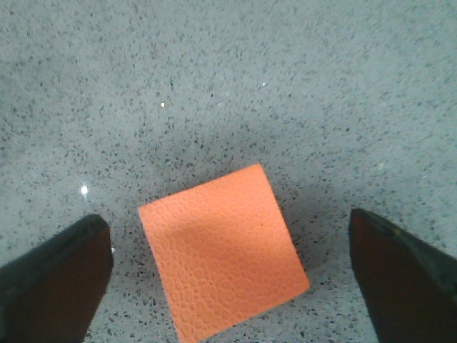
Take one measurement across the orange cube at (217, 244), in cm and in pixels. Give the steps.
Real size ≈ 5.7 cm
Opposite edges: (195, 187), (247, 318)
Size in pixels = √((247 − 195)² + (318 − 187)²) = 141 px
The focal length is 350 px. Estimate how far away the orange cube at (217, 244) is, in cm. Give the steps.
Distance from the camera = focal length × real size / size in pixels = 350 × 5.7 / 141 = 14.1 cm
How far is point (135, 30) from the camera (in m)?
0.26
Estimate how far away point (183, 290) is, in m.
0.14
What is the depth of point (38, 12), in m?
0.26
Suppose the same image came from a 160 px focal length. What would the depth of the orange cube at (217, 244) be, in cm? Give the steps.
Distance from the camera = focal length × real size / size in pixels = 160 × 5.7 / 141 = 6.5 cm
